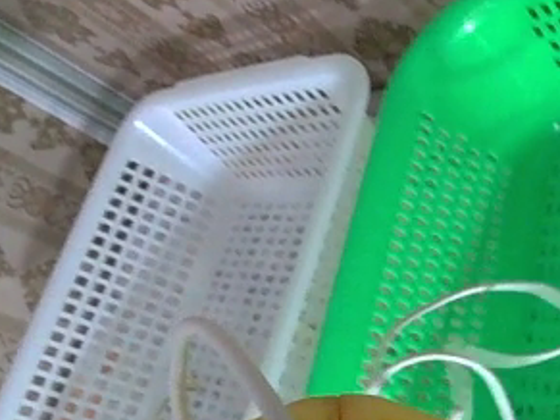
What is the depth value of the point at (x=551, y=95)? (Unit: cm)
Close to 39.9cm.
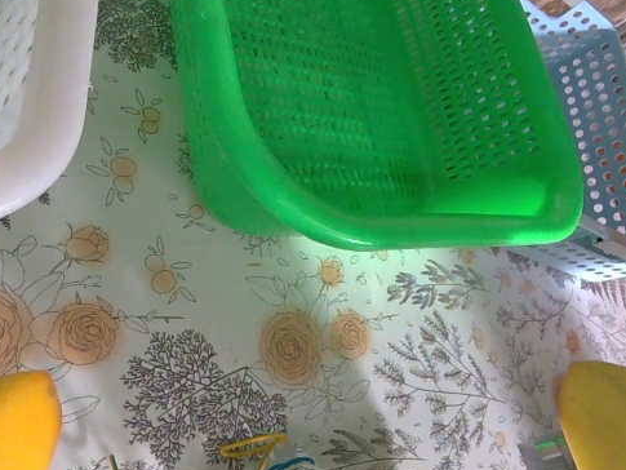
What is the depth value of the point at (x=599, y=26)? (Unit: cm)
Close to 53.8cm.
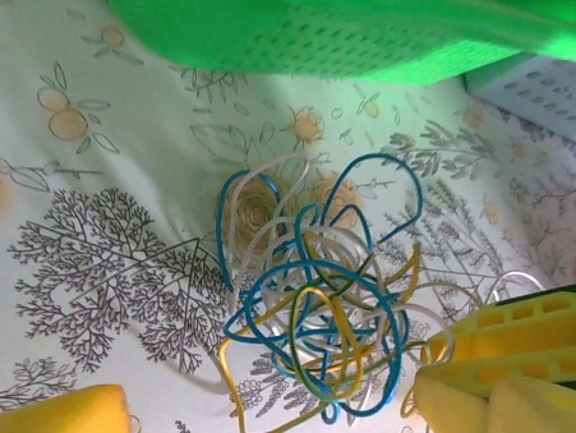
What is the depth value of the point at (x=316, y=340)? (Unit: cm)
Close to 18.5cm.
